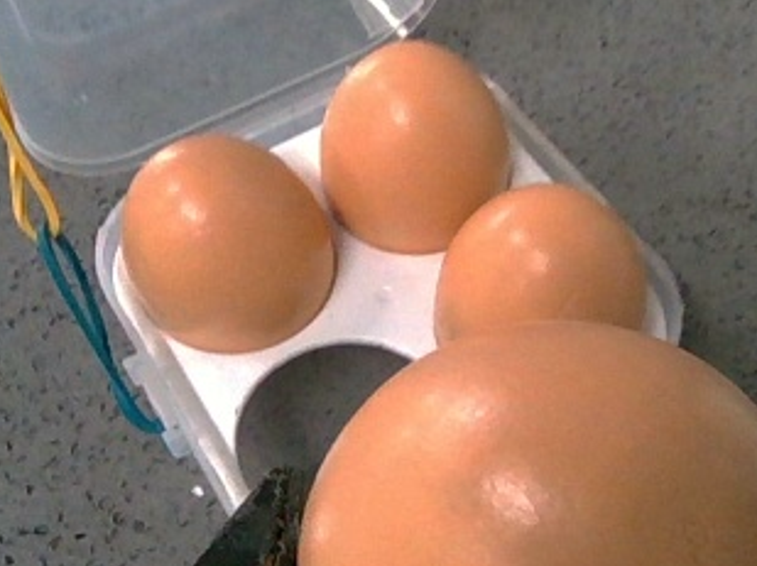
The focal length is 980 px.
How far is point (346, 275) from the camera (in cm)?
20.9
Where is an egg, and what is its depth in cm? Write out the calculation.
Location: (412, 145)
Edge pixels: (338, 218), (480, 75)
Size in the image = sqrt((480 - 338)^2 + (218 - 75)^2) = 202 px
Real size: about 4.3 cm
Depth = focal length * real size / size in the image = 980 * 4.3 / 202 = 20.9 cm
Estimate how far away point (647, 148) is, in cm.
26.8
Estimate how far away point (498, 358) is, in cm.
8.1
